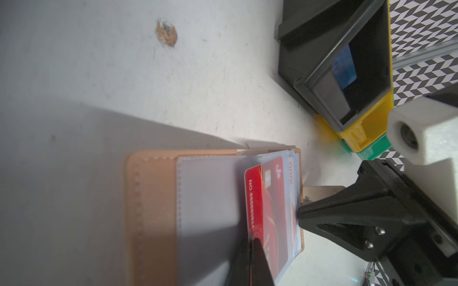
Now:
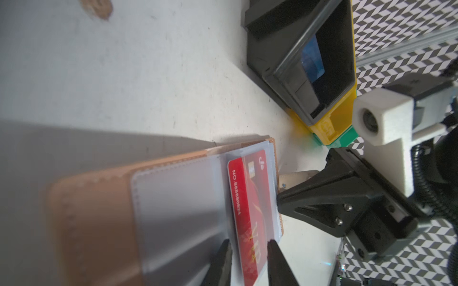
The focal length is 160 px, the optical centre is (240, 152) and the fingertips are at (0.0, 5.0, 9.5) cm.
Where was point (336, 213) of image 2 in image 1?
[366, 234]
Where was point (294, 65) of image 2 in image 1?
[325, 73]
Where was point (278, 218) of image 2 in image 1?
[298, 232]
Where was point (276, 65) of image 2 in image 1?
[308, 75]
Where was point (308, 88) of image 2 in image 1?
[338, 94]
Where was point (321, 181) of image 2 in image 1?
[348, 197]
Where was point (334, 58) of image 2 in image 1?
[367, 63]
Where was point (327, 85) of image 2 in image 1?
[359, 91]
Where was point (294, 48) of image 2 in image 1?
[327, 58]
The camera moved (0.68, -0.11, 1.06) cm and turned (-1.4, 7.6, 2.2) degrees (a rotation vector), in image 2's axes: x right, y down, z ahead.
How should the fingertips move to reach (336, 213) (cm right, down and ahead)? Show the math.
Match in image 1: (366, 234)
Lens distortion: small
With the camera's turn undone = (366, 234) rotated by (1.4, -7.6, -2.2) degrees = (336, 218)
Parallax in y = 218 - 213 = 5 px, too small to triangulate
Depth by eye ≈ 16.7 cm
Right of the camera ≈ 9.9 cm
Down from the camera ≈ 5.9 cm
Offset = (right, down, depth) - fingertips = (9.9, 5.9, 16.7) - (0.0, 5.0, 9.5) = (9.9, 0.9, 7.2) cm
If I closed now, would that point be between the fingertips? no
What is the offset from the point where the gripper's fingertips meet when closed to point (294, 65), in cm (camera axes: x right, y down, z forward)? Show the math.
Match in image 1: (325, 73)
Lens distortion: small
With the camera's turn undone = (325, 73) rotated by (1.4, -7.6, -2.2) degrees = (297, 70)
Parallax in y = 70 - 65 = 5 px, too small to triangulate
Depth by eye ≈ 12.6 cm
Right of the camera ≈ 4.2 cm
Down from the camera ≈ -6.4 cm
Offset = (right, down, depth) - fingertips = (4.2, -6.4, 12.6) - (0.0, 5.0, 9.5) = (4.2, -11.4, 3.1) cm
If I closed now, would that point be between the fingertips? no
